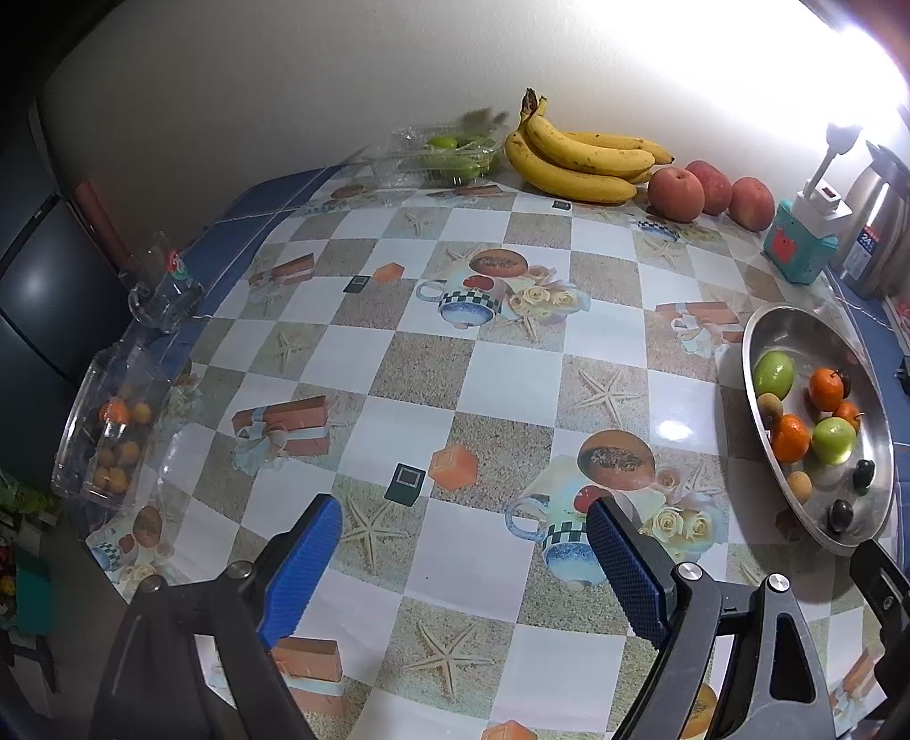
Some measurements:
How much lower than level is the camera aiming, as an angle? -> 55°
